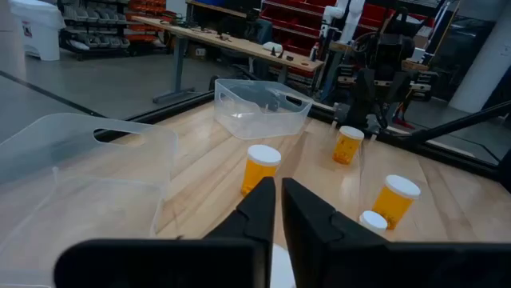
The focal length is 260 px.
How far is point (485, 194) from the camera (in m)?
0.55
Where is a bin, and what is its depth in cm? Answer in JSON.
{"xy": [37, 16], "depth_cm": 277.9}
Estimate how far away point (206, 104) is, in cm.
63.8
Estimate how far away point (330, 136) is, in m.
0.64
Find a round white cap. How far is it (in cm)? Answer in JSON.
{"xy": [352, 132], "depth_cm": 49.7}
